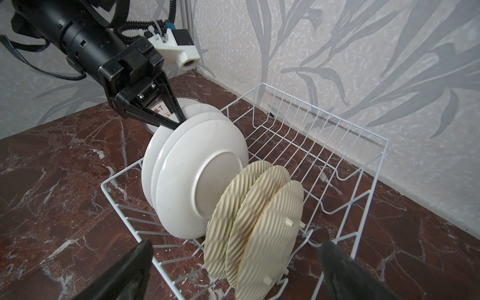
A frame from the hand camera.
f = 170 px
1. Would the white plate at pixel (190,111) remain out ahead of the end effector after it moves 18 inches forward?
Nope.
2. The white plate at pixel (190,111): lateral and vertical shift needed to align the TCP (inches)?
left by 2.8, then up by 0.8
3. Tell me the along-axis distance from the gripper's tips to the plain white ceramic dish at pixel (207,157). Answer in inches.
6.4
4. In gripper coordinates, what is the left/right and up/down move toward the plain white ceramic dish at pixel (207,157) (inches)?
left by 1.7, then down by 1.4
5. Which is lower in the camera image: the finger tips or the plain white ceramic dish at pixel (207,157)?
The finger tips.
